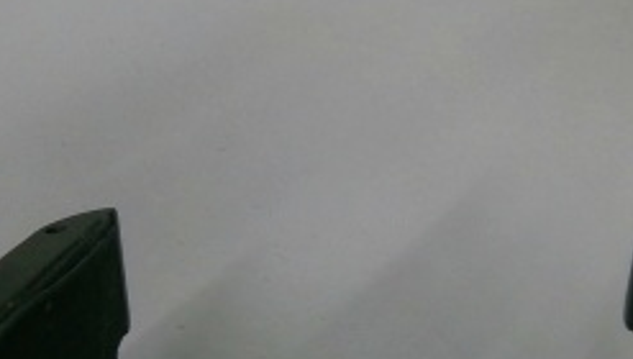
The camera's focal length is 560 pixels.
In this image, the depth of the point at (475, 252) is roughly 5.2 inches.
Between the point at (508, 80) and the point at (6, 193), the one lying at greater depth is the point at (508, 80).
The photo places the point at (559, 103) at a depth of 6.1 inches.
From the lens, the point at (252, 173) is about 5.5 inches away.
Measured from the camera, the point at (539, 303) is 5.0 inches away.
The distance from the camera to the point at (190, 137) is 5.7 inches.
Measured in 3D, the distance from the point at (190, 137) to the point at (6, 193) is 1.8 inches.
